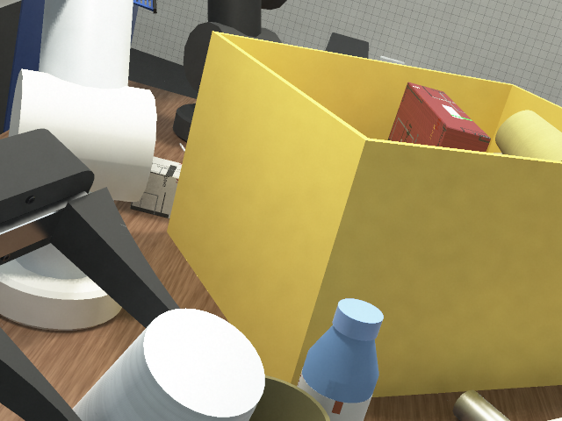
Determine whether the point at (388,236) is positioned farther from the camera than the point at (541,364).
No
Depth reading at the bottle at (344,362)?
Around 20.2 in
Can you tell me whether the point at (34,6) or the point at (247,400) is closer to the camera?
The point at (247,400)
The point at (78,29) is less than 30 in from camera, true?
Yes
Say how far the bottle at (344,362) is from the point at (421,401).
Around 8.2 in
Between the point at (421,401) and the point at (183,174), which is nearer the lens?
The point at (421,401)
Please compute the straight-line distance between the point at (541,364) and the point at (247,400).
Around 19.3 in
